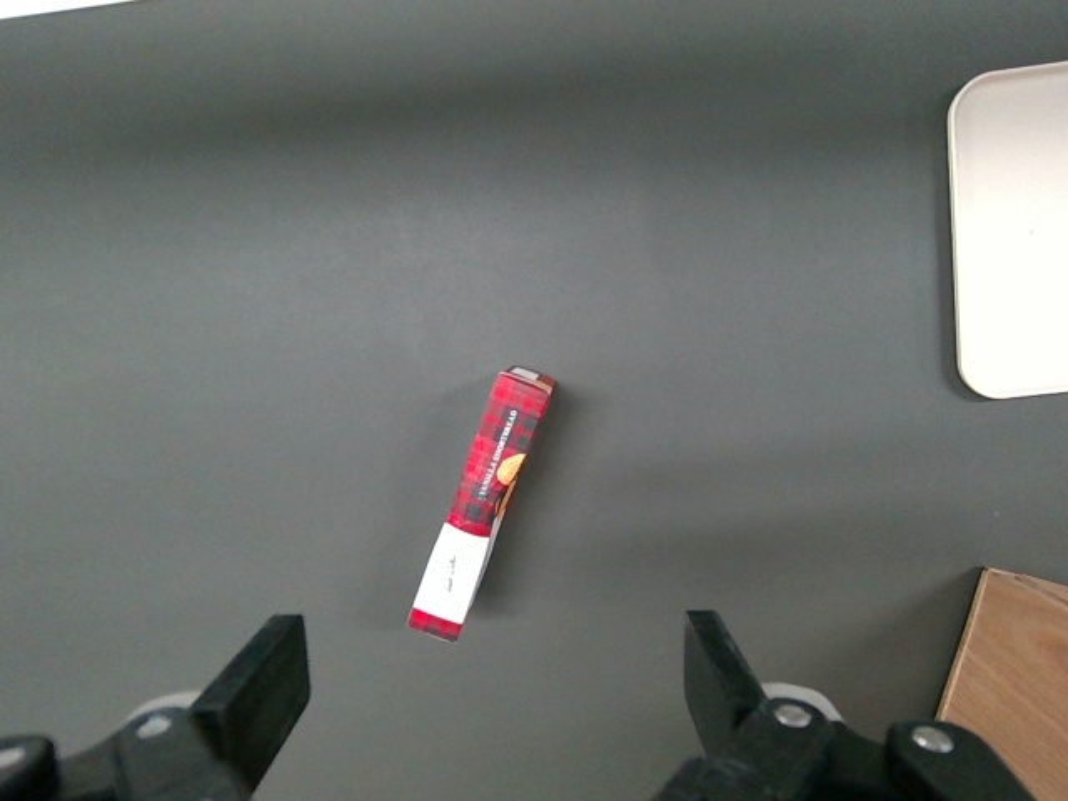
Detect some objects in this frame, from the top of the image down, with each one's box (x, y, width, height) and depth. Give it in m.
1. white plastic tray: [948, 62, 120, 337], 0.522 m
2. red plaid box: [409, 367, 147, 274], 0.482 m

